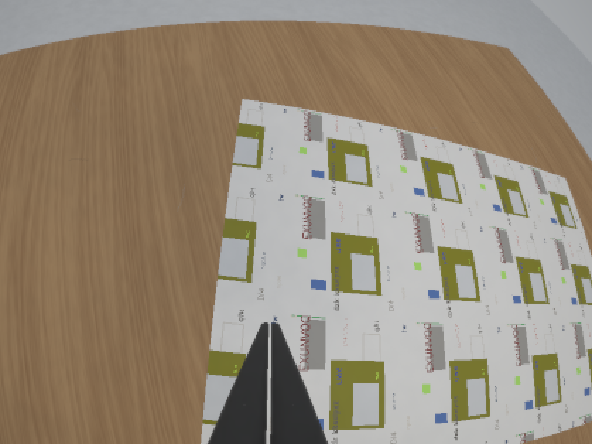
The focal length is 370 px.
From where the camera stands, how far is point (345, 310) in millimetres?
179

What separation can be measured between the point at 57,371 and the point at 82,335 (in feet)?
0.07

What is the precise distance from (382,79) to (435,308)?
0.599 ft

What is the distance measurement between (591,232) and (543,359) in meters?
0.15

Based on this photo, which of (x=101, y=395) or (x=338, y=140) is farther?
(x=338, y=140)

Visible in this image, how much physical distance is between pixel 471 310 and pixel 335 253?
88mm

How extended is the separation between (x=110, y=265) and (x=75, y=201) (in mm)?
43

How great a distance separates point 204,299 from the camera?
0.17 meters

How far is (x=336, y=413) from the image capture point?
154mm

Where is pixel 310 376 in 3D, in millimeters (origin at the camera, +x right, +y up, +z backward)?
(7, -70, -160)

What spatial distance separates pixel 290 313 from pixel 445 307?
89 millimetres

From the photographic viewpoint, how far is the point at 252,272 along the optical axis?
178mm

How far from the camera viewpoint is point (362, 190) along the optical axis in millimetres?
218

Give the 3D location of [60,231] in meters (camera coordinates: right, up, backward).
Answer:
(-0.119, -0.004, -0.163)

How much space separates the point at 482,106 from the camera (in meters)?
0.30

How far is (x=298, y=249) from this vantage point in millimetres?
189

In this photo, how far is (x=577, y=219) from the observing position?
0.869 feet

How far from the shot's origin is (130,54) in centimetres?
23.4

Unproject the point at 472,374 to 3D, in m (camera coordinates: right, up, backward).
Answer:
(0.098, -0.082, -0.177)

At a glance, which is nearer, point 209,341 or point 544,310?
point 209,341
